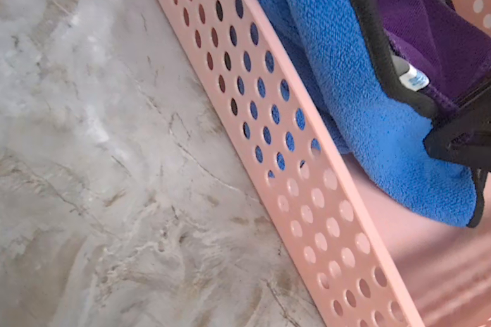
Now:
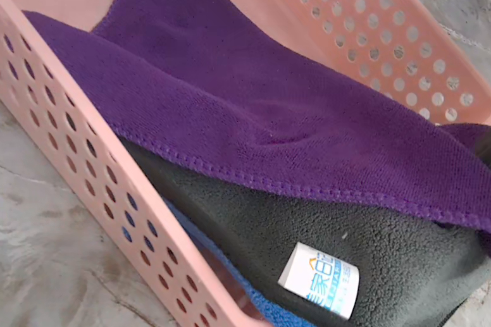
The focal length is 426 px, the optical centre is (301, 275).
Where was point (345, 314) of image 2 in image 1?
moved
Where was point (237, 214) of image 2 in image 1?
moved
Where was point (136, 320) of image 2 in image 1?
out of view
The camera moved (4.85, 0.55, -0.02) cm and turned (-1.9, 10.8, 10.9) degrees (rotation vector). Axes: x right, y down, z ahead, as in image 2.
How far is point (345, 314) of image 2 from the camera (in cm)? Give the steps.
In image 1: it moved, so can't triangulate
Depth ≈ 15.3 cm
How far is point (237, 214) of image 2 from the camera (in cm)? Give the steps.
In image 1: it moved, so can't triangulate
Depth ≈ 17.7 cm
